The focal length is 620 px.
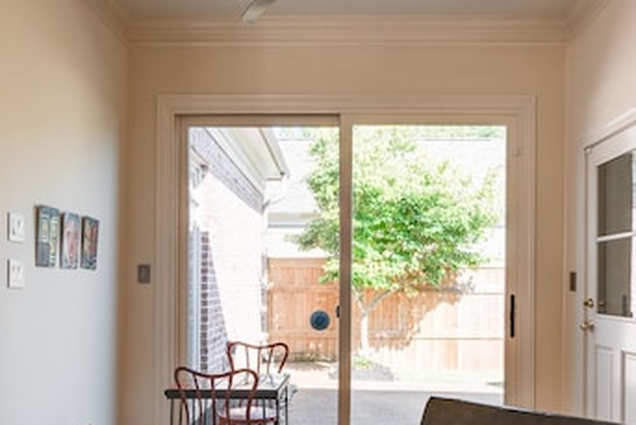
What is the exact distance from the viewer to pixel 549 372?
399 centimetres

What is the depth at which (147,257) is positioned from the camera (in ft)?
14.6

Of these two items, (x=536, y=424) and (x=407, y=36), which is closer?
(x=536, y=424)

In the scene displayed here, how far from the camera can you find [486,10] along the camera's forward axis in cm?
407

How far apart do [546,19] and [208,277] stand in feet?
9.73

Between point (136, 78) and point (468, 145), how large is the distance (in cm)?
235

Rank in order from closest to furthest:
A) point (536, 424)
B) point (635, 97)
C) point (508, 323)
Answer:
1. point (536, 424)
2. point (635, 97)
3. point (508, 323)

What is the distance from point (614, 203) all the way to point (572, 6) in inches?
54.3

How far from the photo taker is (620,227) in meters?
3.29

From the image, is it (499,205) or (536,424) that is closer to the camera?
(536,424)

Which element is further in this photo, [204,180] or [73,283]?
[204,180]

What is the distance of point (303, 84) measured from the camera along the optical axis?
4.41 meters

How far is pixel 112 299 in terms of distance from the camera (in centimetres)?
419

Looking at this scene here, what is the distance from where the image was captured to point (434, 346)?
420 centimetres

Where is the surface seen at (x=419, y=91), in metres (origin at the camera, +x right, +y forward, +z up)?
(0.72, 4.29, 0.82)

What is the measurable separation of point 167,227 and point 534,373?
2.74 metres

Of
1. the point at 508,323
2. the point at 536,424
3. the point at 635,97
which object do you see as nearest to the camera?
the point at 536,424

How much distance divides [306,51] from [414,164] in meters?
1.07

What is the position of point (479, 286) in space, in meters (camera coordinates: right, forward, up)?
(1.14, 4.19, -0.52)

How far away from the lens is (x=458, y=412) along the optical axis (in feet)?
6.02

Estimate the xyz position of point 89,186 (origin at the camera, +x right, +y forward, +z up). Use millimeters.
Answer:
(-1319, 3875, 134)

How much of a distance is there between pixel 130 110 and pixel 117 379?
1.85 metres

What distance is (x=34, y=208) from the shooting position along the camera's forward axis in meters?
3.18
